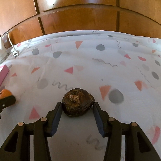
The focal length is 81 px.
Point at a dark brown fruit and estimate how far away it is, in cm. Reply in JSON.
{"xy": [77, 104], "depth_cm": 10.2}
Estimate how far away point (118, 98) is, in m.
0.127
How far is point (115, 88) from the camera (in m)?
0.141
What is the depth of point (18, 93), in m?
0.152
